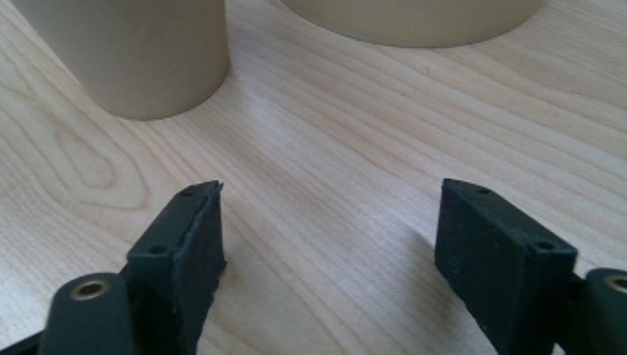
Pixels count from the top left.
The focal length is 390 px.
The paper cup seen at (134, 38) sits 10.1 cm from the camera.
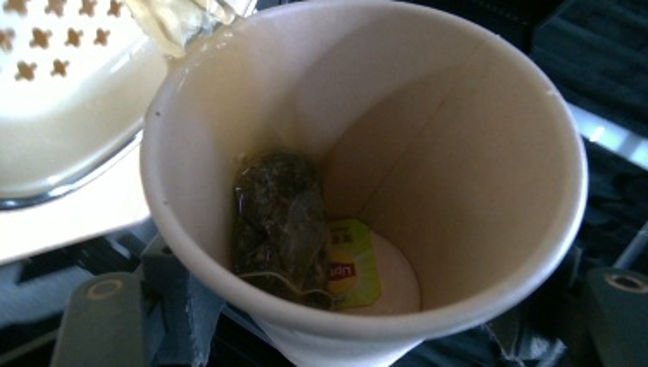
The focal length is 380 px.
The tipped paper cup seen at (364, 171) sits 13.9 cm from the camera.
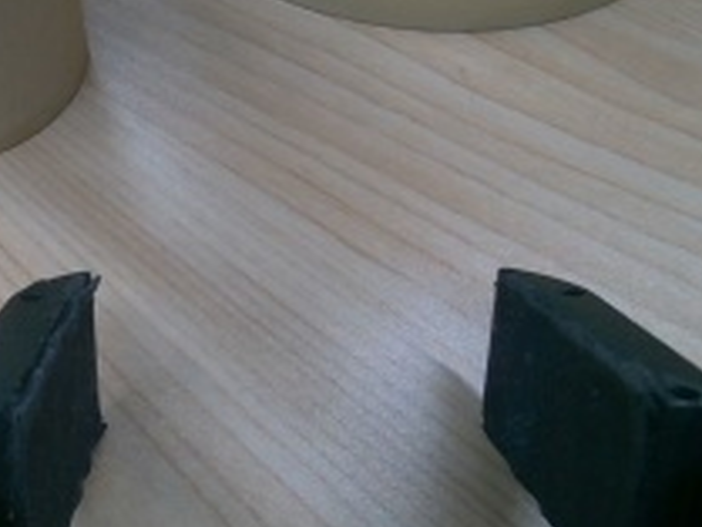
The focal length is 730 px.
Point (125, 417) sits 10.3 cm from the camera.
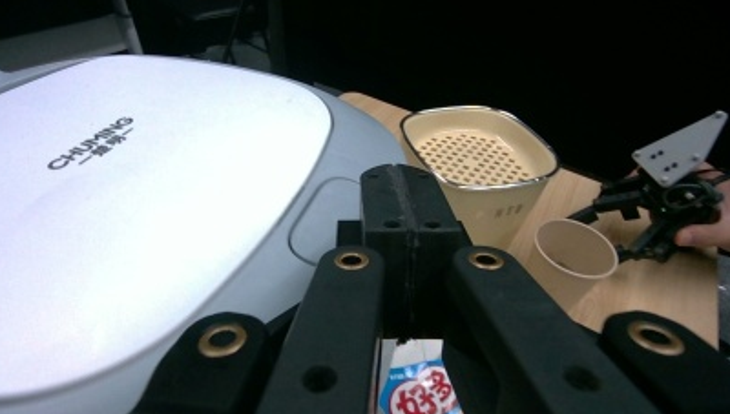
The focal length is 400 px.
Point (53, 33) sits 163.7 cm from the camera.
